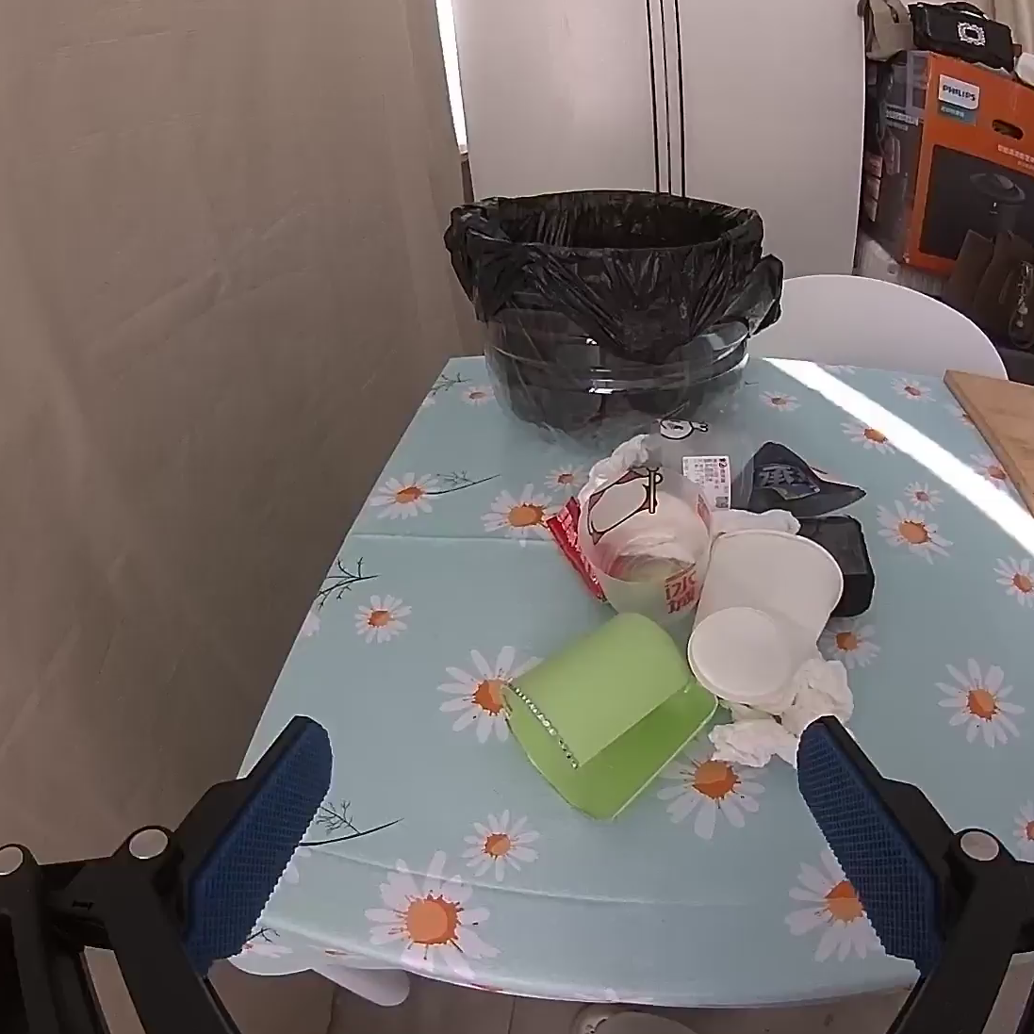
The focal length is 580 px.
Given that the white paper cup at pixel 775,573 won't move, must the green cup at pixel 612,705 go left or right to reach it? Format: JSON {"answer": "right"}
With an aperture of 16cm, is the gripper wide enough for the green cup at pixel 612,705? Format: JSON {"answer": true}
